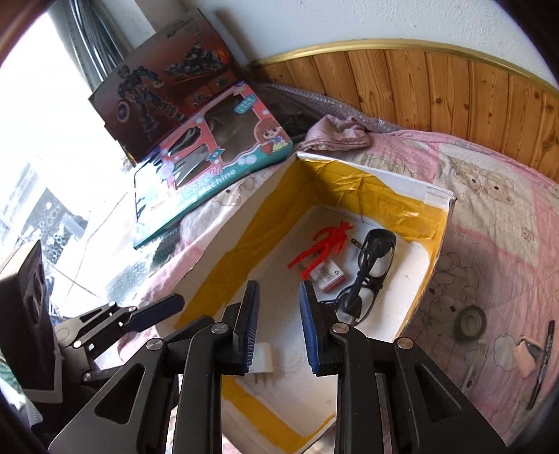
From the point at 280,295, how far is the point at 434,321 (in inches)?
8.71

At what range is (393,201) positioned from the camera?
23.8 cm

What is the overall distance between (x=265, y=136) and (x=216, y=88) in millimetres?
268

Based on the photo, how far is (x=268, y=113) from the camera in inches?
17.79

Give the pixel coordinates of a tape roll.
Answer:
(472, 321)

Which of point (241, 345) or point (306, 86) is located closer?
point (241, 345)

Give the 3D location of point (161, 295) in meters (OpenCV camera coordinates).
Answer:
(-0.237, 0.133, 0.384)

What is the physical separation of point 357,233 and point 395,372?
27.4 centimetres

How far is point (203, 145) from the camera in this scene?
50.8 cm

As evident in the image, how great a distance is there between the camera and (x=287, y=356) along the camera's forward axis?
0.819 ft

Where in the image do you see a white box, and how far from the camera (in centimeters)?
(438, 196), 17.6 centimeters

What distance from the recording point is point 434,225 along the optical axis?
0.684 feet

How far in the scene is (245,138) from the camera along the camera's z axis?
1.506 feet

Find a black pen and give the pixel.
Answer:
(543, 367)

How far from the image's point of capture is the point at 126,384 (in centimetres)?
4.5

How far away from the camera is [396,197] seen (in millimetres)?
229

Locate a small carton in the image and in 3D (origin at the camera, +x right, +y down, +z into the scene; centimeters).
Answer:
(332, 276), at (7.5, 6.0, 27.8)

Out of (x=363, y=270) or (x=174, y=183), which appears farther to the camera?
(x=174, y=183)

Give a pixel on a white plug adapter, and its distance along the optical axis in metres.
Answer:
[262, 356], 0.242 metres

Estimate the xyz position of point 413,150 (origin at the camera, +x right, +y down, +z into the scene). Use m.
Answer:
(0.292, -0.173, 0.368)

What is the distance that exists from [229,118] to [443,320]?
600 mm

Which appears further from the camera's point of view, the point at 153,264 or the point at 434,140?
the point at 153,264
